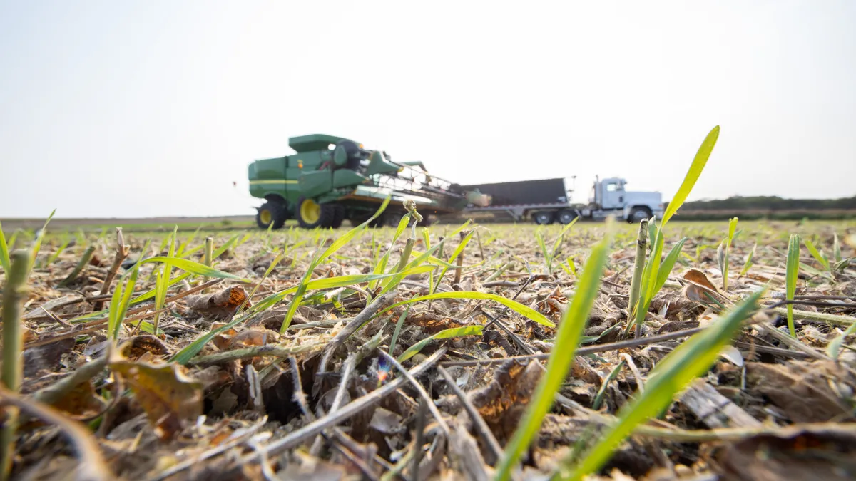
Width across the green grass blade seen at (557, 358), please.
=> 8 mm
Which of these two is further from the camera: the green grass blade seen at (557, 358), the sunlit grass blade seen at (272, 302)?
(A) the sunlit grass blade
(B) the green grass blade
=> A
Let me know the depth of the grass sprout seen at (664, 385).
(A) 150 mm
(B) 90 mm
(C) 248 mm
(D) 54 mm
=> A
